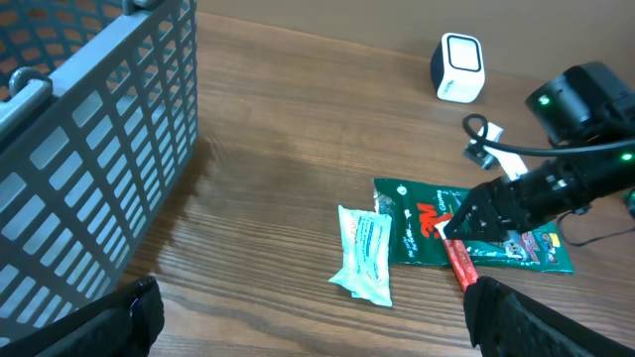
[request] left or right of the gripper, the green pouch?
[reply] right
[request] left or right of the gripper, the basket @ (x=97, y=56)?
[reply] left
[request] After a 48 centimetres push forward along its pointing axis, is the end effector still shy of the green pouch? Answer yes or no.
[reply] no
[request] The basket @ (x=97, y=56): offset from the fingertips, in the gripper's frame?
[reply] left by 14.5 centimetres, up by 5.3 centimetres and forward by 15.2 centimetres
